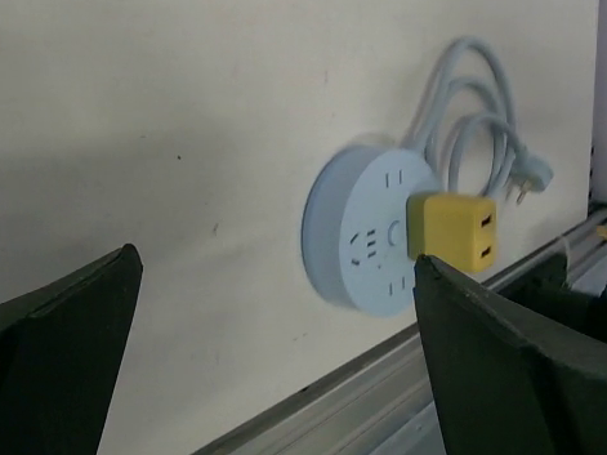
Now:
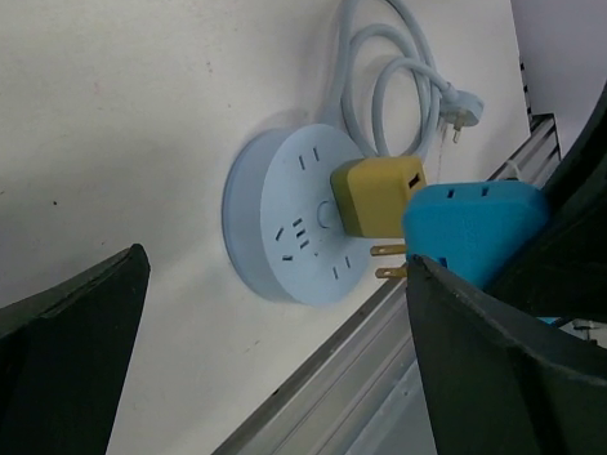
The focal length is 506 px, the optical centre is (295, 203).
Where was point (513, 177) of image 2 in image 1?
[562, 252]
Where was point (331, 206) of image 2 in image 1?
[402, 227]
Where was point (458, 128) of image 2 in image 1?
[523, 191]
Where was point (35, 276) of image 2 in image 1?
[148, 215]
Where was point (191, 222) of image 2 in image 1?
[279, 208]
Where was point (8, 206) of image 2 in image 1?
[144, 150]
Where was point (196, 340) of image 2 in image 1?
[256, 315]
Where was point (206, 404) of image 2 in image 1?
[250, 376]
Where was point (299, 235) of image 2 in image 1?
[369, 244]
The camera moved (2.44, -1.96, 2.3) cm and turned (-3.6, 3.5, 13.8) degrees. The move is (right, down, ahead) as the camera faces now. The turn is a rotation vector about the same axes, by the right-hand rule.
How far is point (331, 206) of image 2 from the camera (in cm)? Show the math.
In image 1: (402, 227)
Lens distortion: small
Corrected for the turn = (402, 227) rotated by (3.6, -3.5, -13.8) degrees = (369, 173)
Parallax in x = 369 − 331 = 38 px
Pixels from centre = 369 − 295 = 74 px
Depth = (focal length × move right − pixels from centre × move ahead) ÷ parallax = (506 × 2.44 − 74 × 2.3) ÷ 38 = (1234.64 − 170.2) ÷ 38 = 1064.44 ÷ 38 = 28.0 cm
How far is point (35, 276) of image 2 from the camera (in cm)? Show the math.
In image 1: (148, 215)
Lens distortion: small
Corrected for the turn = (148, 215) rotated by (3.6, -3.5, -13.8) degrees = (118, 223)
Parallax in x = 118 − 35 = 83 px
Pixels from centre = 118 − 295 = -177 px
Depth = (focal length × move right − pixels from centre × move ahead) ÷ parallax = (506 × 2.44 − (-177) × 2.3) ÷ 83 = (1234.64 − (-407.1)) ÷ 83 = 1641.74 ÷ 83 = 19.8 cm
